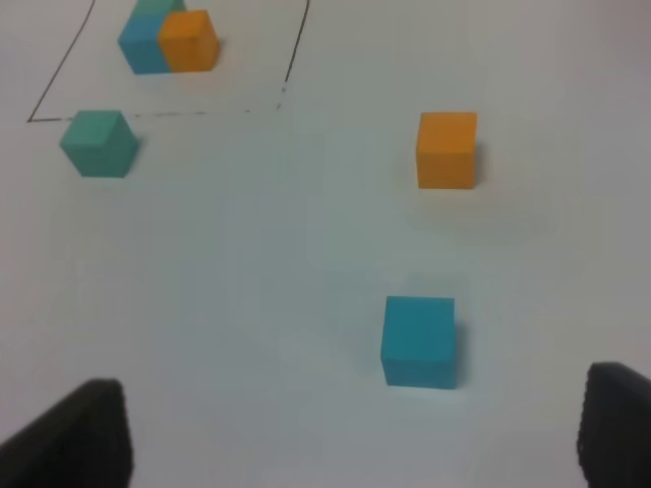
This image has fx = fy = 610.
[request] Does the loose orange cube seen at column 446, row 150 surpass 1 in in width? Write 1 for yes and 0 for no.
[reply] 1
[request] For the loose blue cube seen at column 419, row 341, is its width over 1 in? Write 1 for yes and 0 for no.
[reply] 1
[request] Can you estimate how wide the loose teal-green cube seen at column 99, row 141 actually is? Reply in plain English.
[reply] The breadth of the loose teal-green cube seen at column 99, row 141 is about 2.6 in.
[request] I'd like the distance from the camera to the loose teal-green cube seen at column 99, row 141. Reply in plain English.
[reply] Along the camera's viewing axis, the loose teal-green cube seen at column 99, row 141 is 20.1 in out.
